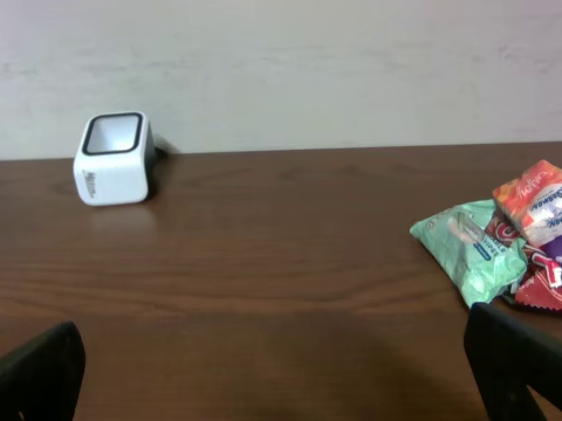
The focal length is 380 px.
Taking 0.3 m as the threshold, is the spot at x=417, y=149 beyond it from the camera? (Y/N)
Y

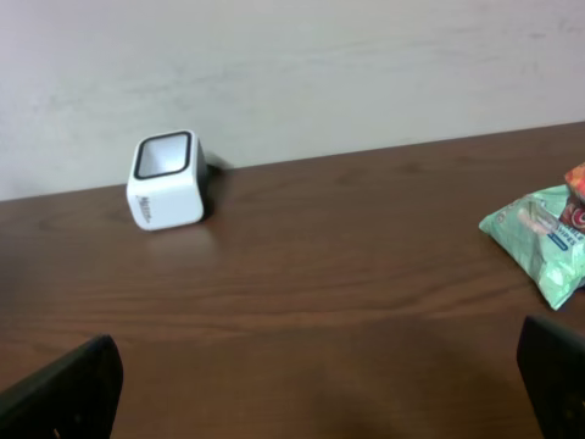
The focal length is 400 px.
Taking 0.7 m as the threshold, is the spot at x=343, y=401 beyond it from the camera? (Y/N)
N

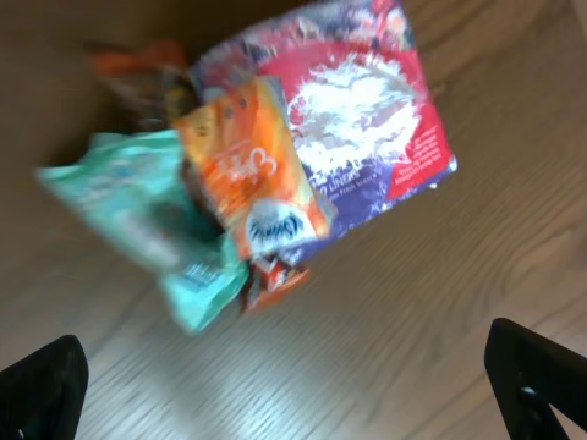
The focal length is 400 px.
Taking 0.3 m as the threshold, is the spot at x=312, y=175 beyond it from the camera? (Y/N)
N

